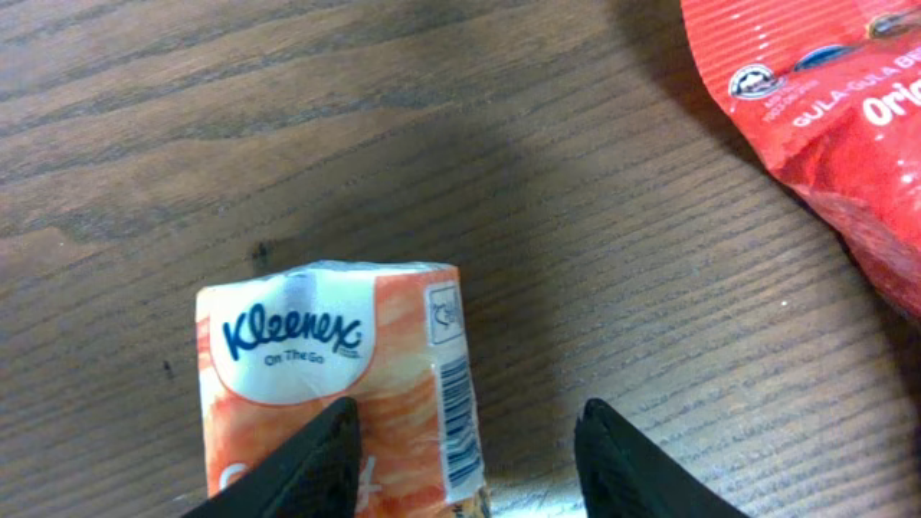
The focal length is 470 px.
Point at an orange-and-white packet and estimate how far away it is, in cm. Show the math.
Pixel: (324, 331)
Opposite edges: (202, 402), (471, 384)
Apparent size = √((471 - 202)² + (402 - 384)²) = 270 px
True size ≈ 5.2 cm
Distance from the camera = focal length × true size / apparent size = 470 × 5.2 / 270 = 9.1 cm
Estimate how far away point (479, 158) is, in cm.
11.9
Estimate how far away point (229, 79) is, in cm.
12.4
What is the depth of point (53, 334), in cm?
12.0
